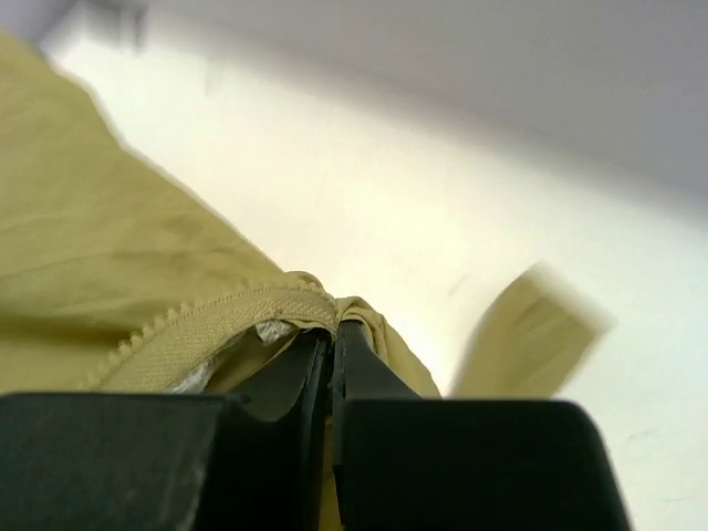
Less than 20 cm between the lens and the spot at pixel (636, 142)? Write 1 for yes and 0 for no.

0

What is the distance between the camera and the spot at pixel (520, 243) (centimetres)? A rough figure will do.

51 cm

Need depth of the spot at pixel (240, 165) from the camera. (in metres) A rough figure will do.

0.57 m

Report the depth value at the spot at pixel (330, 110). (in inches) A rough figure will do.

24 in

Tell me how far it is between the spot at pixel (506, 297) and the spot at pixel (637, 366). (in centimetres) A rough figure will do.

15 cm

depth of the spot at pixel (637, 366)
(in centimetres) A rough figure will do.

45 cm

